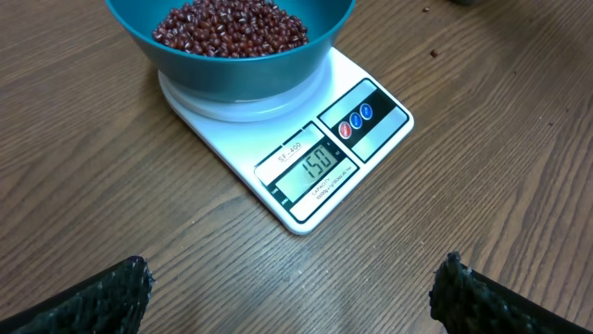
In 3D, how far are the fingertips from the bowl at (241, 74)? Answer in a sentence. I'd put it at 5.0 inches.
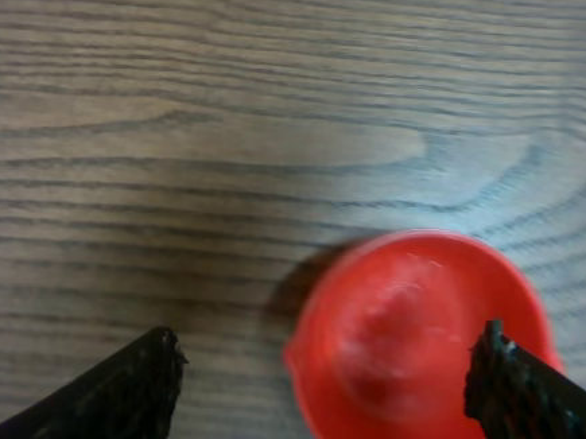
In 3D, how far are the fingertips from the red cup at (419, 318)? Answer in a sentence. I'd put it at 1.9 inches.
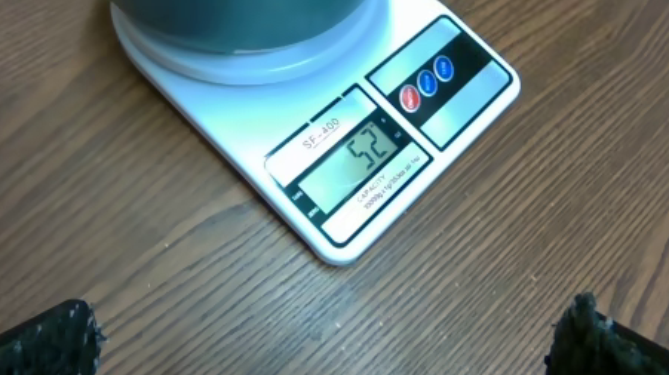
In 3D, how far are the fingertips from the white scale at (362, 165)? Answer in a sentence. I'd put it at 5.6 inches.
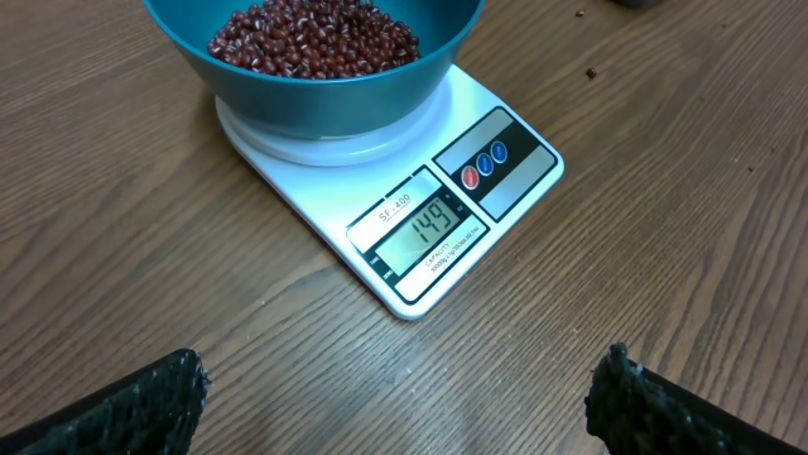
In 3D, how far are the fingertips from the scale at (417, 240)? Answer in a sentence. I'd put it at 5.4 inches.
